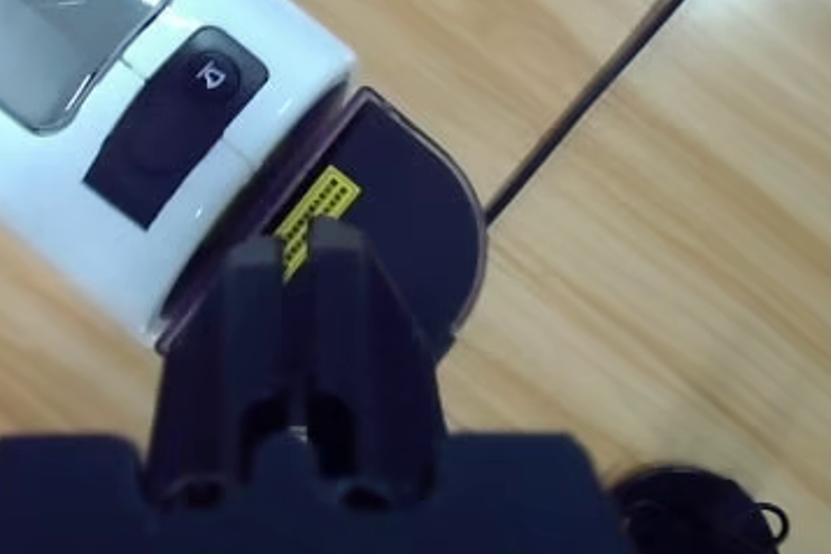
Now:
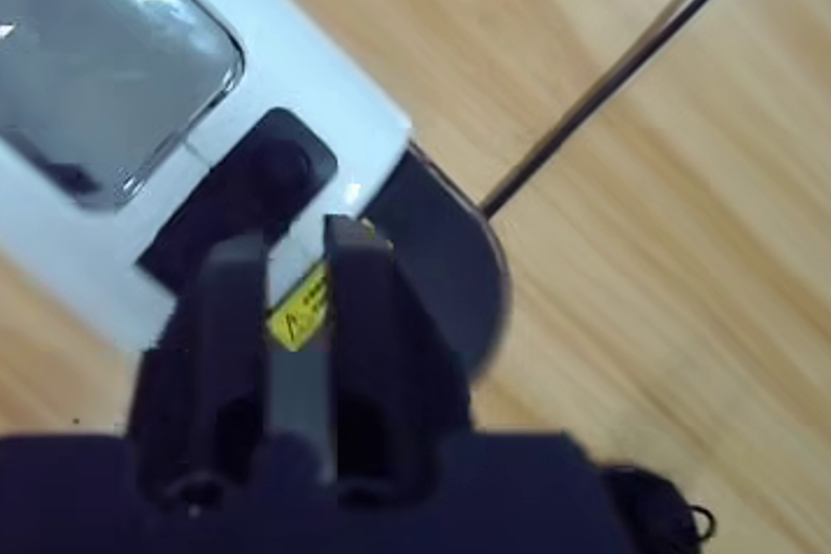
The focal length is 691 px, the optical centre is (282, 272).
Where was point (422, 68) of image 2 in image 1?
[418, 76]
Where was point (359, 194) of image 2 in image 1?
[293, 104]
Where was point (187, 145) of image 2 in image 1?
[123, 61]
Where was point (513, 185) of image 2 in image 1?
[521, 178]
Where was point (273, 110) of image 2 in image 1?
[203, 28]
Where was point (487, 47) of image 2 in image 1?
[481, 51]
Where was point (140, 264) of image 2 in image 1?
[88, 181]
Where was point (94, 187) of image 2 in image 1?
[42, 108]
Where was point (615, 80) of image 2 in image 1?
[615, 67]
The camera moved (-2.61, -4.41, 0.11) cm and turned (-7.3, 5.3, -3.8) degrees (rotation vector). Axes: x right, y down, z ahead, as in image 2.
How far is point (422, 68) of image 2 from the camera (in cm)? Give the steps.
In image 1: (418, 76)
Lens distortion: small
Corrected for the turn = (418, 76) rotated by (7.3, -5.3, 3.8) degrees = (373, -12)
Disparity in y = -12 - 68 = -80 px
Pixels from centre = -12 - 272 = -284 px
Depth = (focal length * move down - pixels from centre * move ahead) / disparity = (691 * (-4.41) - (-284) * 0.11) / (-80) = (-3047.31 - (-31.24)) / (-80) = -3016.07 / (-80) = 37.7 cm
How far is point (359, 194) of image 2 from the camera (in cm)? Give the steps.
In image 1: (293, 104)
Lens distortion: small
Corrected for the turn = (293, 104) rotated by (7.3, -5.3, 3.8) degrees = (243, 6)
Disparity in y = 6 - 194 = -188 px
Pixels from centre = 6 - 272 = -266 px
Depth = (focal length * move down - pixels from centre * move ahead) / disparity = (691 * (-4.41) - (-266) * 0.11) / (-188) = (-3047.31 - (-29.26)) / (-188) = -3018.05 / (-188) = 16.1 cm
